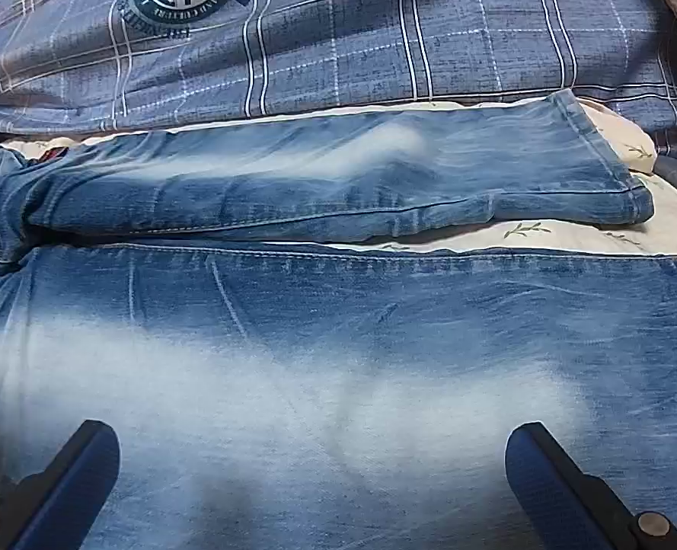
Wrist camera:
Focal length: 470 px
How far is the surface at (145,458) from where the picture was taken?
Its depth is about 0.159 m.

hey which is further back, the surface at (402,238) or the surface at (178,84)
The surface at (178,84), it's more distant.

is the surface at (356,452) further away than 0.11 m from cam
yep

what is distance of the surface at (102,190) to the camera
Around 0.248 m.

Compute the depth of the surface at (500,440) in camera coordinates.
Maybe 0.155 m.

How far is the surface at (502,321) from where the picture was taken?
Close to 0.191 m.

